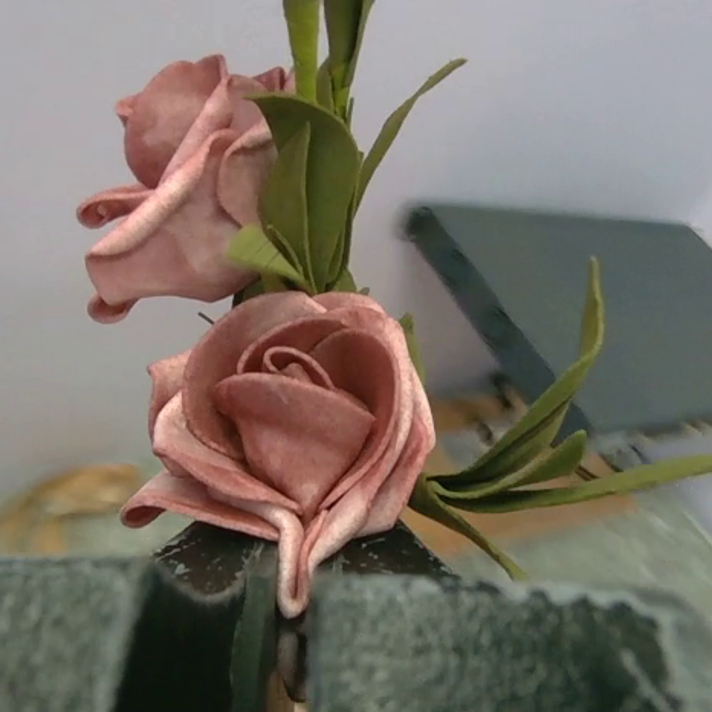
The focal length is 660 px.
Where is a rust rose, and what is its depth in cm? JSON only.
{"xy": [292, 423], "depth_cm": 9.6}
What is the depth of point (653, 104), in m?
0.714
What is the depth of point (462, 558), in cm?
76.9
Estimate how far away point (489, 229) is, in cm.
66.9
